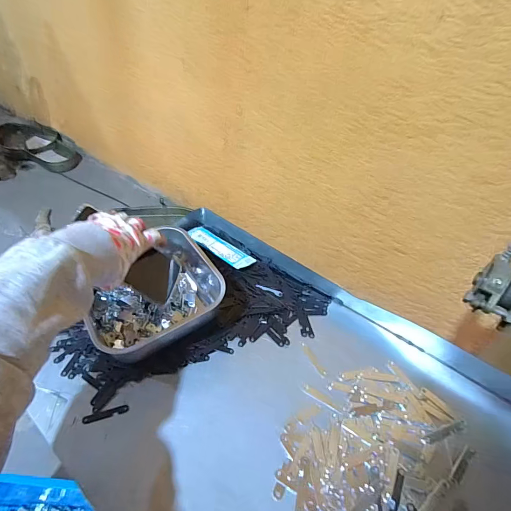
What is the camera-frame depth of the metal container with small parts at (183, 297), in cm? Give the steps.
Opposite edges: (201, 248), (102, 352)
Physical size parallel to the image plane: about 20.1 cm
Apparent size = sqrt((201 - 102)^2 + (352 - 248)^2) = 144 px
Focal length: about 340 px
Depth = focal length * physical size / apparent size = 340 * 20.1 / 144 = 47.5 cm
